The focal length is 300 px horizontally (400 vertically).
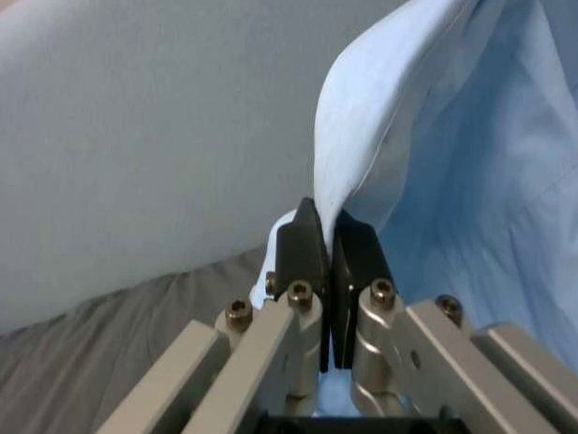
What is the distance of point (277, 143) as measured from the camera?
459mm

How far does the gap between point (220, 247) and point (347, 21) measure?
1.138 feet

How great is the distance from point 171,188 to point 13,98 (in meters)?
0.231

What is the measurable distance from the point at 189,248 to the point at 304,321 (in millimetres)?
505

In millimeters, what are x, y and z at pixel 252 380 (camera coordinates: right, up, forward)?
(-8, -26, 65)

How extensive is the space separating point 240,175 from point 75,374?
1.177 feet

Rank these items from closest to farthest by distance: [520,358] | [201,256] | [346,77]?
[520,358], [346,77], [201,256]

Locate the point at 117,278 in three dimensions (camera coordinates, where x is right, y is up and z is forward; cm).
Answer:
(-33.8, -9.1, 60.1)

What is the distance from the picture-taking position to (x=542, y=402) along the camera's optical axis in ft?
0.205

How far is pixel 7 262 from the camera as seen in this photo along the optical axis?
1.926 ft

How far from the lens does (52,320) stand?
2.153 ft

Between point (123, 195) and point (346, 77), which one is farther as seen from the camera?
point (123, 195)

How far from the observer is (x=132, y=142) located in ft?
1.517

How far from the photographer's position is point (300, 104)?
1.411 ft

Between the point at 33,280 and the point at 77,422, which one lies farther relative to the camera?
the point at 33,280

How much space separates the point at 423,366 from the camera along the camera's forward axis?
0.076 m

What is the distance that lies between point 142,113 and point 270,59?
195 millimetres

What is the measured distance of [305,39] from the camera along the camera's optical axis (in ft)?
1.283

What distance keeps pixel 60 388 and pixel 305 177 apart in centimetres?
46.2

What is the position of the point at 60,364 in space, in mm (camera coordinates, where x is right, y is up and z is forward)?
(-394, -190, 523)

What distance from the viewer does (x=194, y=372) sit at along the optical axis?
69 millimetres

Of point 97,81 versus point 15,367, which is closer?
point 97,81

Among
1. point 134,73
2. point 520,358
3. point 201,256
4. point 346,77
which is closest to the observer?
point 520,358
